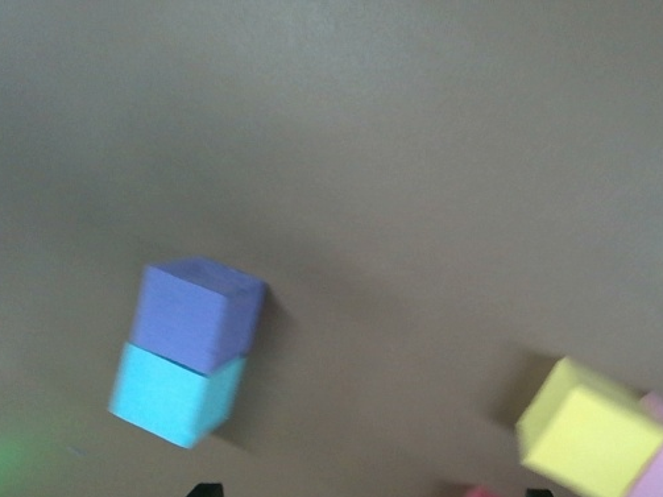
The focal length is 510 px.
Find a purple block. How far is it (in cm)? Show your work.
Location: (199, 306)
Endpoints: (140, 294), (252, 331)
Apparent span = sqrt((252 - 140)^2 + (331 - 294)^2) = 118 px
Physical span ≈ 8.1 cm
Depth = focal length * physical span / apparent span = 510 * 8.1 / 118 = 35.0 cm
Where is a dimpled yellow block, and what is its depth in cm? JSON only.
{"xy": [585, 434], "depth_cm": 31.3}
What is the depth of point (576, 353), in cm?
36.2
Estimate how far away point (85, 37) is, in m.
0.373
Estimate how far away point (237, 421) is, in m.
0.422
